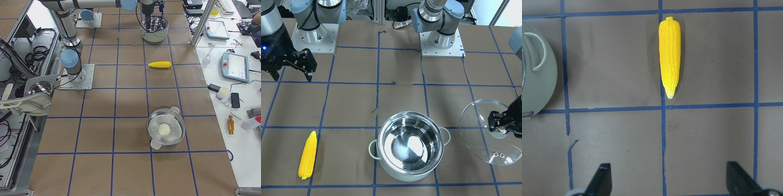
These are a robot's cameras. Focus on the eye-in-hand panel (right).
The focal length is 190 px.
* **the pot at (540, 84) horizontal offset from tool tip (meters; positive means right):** -0.243
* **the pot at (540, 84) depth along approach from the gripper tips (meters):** 0.228
